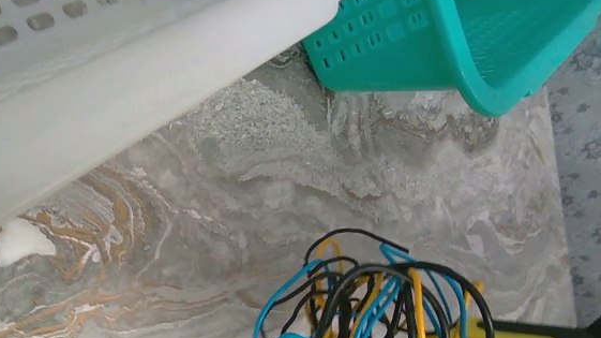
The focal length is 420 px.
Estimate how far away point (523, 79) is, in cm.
20.3
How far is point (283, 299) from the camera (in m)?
0.231
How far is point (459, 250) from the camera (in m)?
0.363
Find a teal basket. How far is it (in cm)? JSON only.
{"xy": [486, 31], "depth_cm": 29.4}
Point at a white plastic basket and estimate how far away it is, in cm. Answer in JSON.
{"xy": [5, 108], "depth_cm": 7.2}
